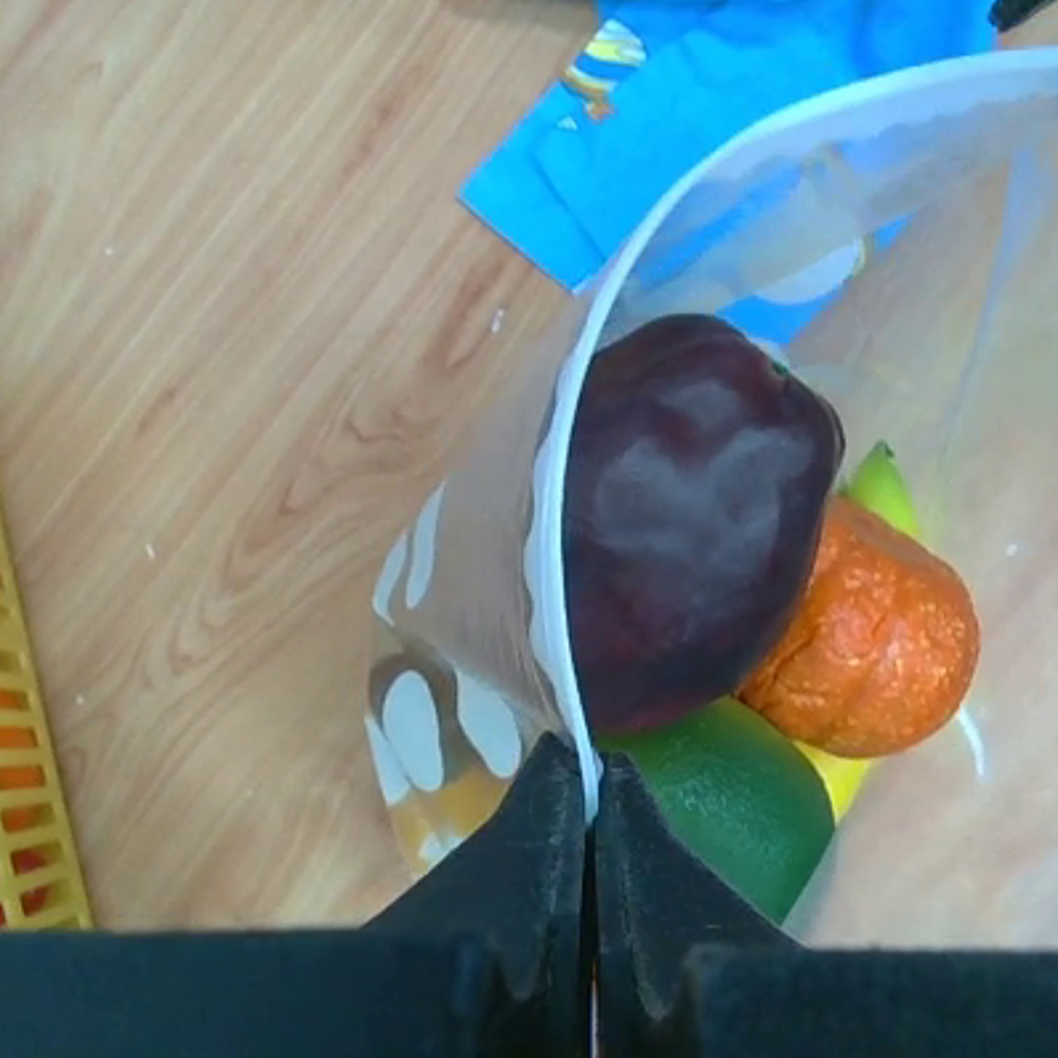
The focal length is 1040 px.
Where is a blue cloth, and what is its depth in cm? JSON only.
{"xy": [580, 168], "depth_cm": 40.9}
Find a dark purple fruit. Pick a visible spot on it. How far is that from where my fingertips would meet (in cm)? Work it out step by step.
Where the fingertips would meet: pixel (587, 758), depth ≈ 14.9 cm
Dark purple fruit: pixel (703, 453), depth ≈ 17.6 cm
Forward = object depth - fingertip depth = 17.6 - 14.9 = 2.7 cm
Right of the fingertips ≈ 1.9 cm
Down from the fingertips ≈ -4.8 cm
Total distance = √(forward² + right² + down²) = √(2.7² + 1.9² + (-4.8)²) = 5.8 cm
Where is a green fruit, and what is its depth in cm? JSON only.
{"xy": [732, 785], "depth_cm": 21.8}
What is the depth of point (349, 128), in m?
0.420
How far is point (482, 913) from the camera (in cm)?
8.4
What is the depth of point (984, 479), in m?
0.397
